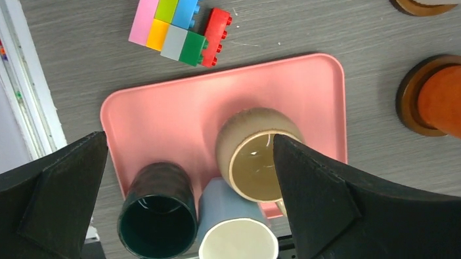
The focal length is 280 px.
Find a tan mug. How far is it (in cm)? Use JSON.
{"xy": [245, 138], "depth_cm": 28.6}
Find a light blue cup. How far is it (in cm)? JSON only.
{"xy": [235, 234], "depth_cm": 28.7}
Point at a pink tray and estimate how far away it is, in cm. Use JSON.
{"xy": [163, 118], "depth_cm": 36.7}
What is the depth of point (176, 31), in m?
0.279
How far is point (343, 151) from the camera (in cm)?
38.2
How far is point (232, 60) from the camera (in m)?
0.352
